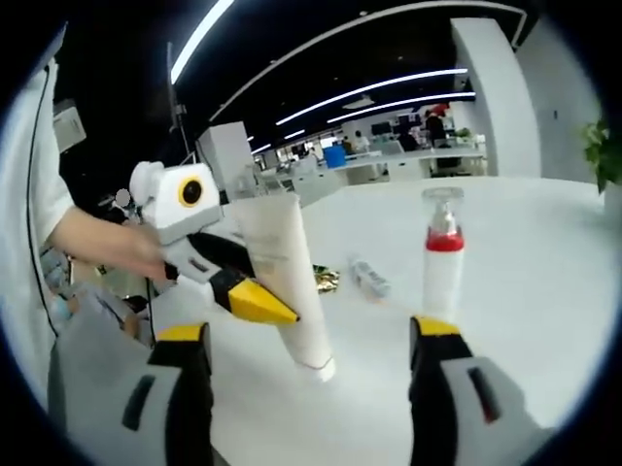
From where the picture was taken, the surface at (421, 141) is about 3.54 metres away.
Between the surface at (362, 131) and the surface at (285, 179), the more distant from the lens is the surface at (362, 131).
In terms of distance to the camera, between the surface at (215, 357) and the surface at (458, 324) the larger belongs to the surface at (215, 357).
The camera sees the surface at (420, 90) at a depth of 3.90 metres.
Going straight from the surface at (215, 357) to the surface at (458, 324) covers 0.34 metres.
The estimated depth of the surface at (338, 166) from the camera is 2.83 metres.
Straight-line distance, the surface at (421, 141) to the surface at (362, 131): 2.10 metres.
